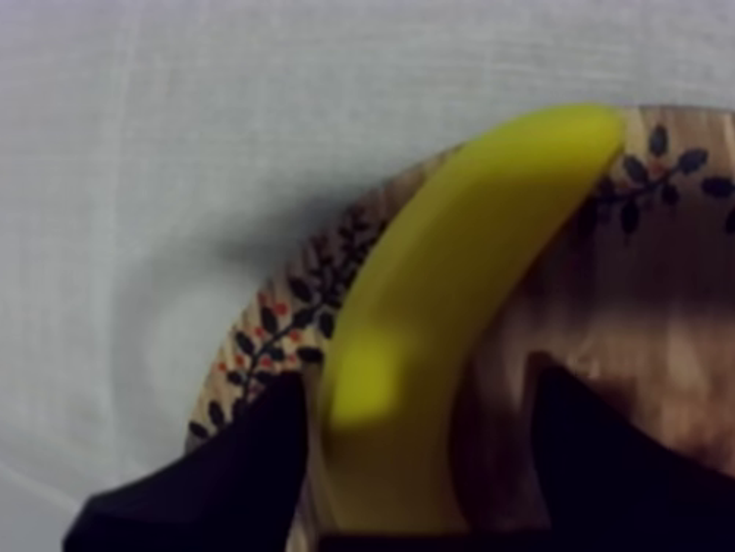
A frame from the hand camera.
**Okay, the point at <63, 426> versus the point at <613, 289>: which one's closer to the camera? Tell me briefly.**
The point at <613, 289>, by the look of it.

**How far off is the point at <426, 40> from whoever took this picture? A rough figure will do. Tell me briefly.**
Looks like 166 mm.

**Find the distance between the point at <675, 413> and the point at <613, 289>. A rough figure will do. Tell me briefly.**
Approximately 45 mm.

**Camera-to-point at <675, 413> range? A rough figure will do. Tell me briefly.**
The point at <675, 413> sits about 150 mm away.

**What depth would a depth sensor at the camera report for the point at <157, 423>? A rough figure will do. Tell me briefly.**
213 mm.

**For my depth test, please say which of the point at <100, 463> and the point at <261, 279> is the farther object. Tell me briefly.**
The point at <100, 463>.

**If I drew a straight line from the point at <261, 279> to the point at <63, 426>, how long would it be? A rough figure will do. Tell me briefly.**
About 134 mm.

